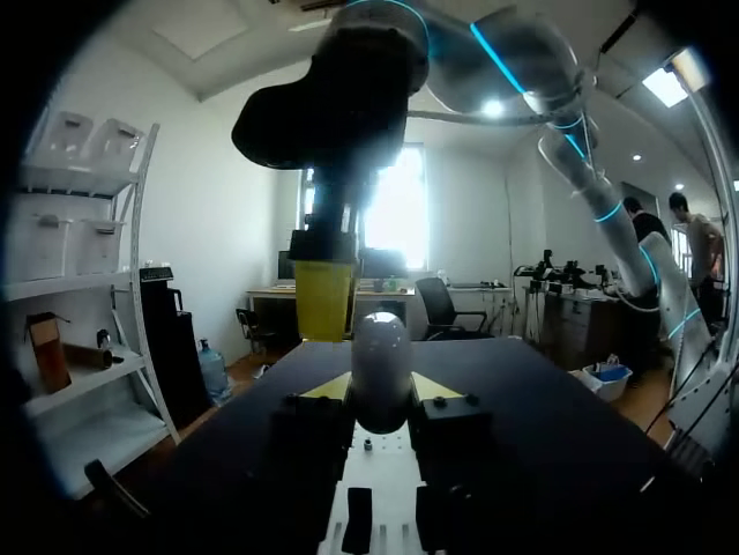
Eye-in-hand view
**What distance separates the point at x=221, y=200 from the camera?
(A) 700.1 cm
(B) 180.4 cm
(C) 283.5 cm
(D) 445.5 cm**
B

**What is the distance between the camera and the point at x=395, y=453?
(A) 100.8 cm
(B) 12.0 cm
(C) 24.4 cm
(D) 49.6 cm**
C

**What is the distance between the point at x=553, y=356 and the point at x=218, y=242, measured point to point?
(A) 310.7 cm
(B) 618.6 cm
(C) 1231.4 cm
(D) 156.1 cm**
A

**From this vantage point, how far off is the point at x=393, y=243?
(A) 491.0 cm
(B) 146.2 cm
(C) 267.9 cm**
C

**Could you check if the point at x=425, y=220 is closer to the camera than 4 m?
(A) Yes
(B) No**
A

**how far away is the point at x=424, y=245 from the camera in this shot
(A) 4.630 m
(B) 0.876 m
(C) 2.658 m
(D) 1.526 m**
C

